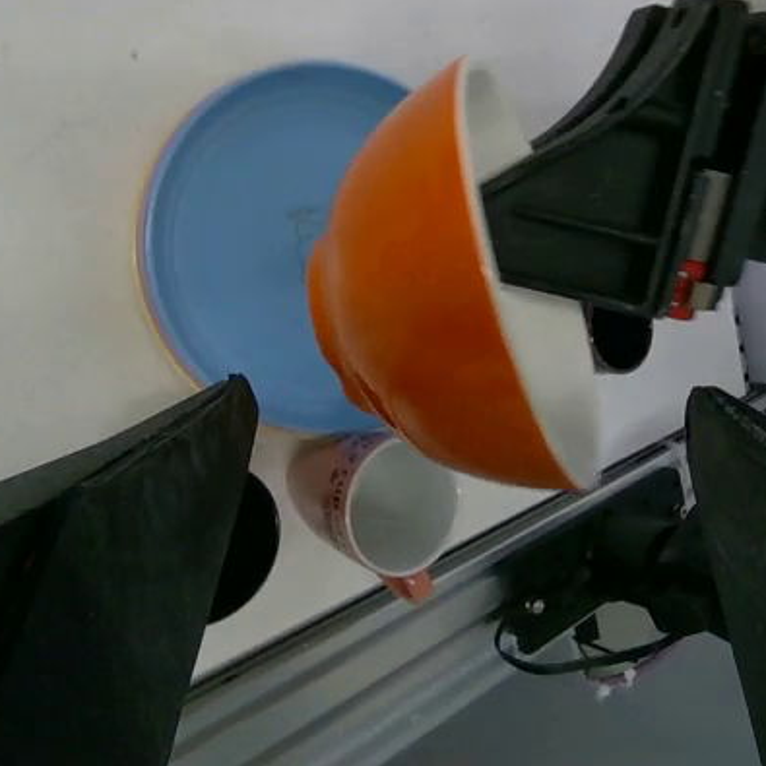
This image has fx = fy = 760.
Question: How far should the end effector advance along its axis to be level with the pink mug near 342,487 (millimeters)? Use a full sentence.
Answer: The forward distance from the fingertips along the tool axis to the pink mug near 342,487 is 81 mm.

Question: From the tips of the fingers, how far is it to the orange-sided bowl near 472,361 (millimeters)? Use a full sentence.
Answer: The gap between the jaw tips and the orange-sided bowl near 472,361 is about 11 mm.

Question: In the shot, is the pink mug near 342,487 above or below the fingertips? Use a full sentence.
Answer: In the shot, the pink mug near 342,487 is below the fingertips.

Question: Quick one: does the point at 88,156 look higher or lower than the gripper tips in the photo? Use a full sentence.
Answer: In the photo, the point at 88,156 appears higher than the gripper tips.

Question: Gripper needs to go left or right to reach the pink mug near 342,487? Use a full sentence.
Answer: Relative to the gripper, the pink mug near 342,487 is on the left.

